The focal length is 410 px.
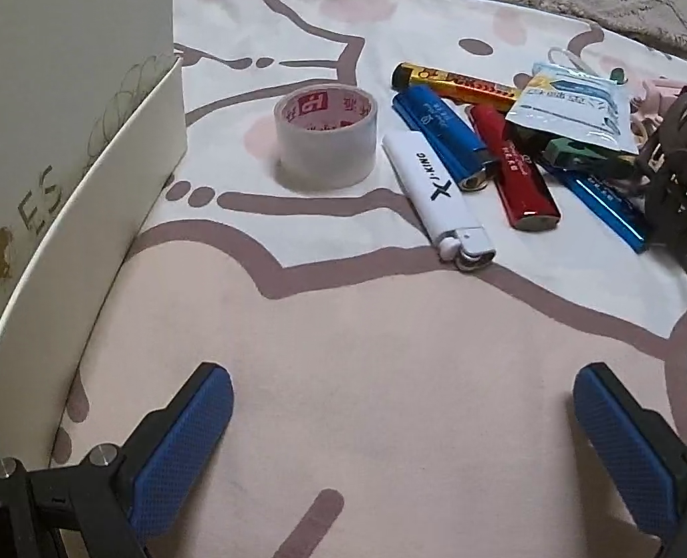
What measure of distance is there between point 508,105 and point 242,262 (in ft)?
0.538

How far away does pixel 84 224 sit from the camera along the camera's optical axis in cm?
10.9

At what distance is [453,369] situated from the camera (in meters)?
0.117

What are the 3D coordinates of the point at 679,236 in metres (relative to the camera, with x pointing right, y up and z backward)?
(0.144, 0.016, -0.134)

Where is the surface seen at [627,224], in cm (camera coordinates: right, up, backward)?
(12.5, 2.3, -14.9)

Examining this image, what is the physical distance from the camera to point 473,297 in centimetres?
13.3

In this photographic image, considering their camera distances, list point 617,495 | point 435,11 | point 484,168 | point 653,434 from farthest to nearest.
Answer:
point 435,11 > point 484,168 > point 617,495 > point 653,434

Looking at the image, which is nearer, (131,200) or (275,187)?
(131,200)

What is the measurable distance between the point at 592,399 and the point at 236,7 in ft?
1.116

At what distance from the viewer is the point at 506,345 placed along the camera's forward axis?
120 mm

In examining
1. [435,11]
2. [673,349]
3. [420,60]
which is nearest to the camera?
[673,349]

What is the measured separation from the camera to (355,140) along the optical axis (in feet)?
0.509

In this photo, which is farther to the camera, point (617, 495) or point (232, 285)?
point (232, 285)

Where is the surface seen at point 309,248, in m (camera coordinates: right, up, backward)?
(-0.012, 0.011, -0.146)

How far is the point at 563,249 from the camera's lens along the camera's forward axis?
14.7cm

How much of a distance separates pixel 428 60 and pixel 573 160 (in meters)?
0.125

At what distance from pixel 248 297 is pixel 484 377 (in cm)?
7.8

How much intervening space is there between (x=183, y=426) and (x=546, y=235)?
14.6 cm

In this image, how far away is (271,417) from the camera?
108 mm

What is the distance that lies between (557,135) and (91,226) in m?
0.195

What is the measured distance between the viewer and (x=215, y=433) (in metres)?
0.100

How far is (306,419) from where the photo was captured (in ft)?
0.355

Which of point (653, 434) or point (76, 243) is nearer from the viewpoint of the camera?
point (653, 434)
